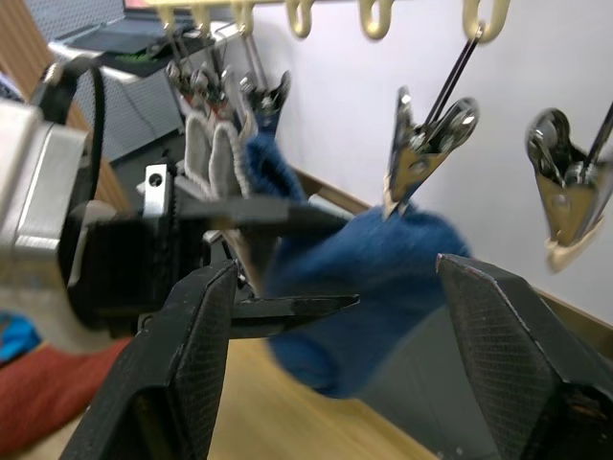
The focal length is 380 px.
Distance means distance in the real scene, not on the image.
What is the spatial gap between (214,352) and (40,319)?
91mm

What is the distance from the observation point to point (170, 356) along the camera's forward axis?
0.203 feet

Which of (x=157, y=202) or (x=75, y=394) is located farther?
(x=75, y=394)

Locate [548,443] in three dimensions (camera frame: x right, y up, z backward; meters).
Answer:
(0.041, -0.036, -0.062)

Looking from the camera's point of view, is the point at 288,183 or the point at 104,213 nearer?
the point at 104,213

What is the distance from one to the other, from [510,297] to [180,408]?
0.210 ft

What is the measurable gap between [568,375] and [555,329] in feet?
0.03

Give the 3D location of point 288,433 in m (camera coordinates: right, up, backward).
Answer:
(-0.014, -0.159, -0.291)

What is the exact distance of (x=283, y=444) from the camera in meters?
0.29

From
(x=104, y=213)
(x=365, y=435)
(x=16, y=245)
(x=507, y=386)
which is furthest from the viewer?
(x=365, y=435)

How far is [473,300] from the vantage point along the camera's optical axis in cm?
8.6

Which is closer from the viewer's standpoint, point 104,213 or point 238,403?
point 104,213

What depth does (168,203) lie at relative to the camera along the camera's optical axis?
0.498 ft

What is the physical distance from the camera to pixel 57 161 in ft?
0.38

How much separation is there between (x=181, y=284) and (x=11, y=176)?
6.6 centimetres

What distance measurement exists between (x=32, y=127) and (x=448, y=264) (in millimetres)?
129

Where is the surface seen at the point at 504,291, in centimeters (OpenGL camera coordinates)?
(4.0, -1.2, -7.4)

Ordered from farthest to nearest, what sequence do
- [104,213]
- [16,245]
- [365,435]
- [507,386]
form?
[365,435], [104,213], [16,245], [507,386]

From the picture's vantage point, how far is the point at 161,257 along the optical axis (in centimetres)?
14.5

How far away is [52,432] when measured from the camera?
0.31m

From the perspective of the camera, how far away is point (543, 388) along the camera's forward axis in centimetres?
6.1

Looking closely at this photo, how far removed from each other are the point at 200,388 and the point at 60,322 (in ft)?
0.30

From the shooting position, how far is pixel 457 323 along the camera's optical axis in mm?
96
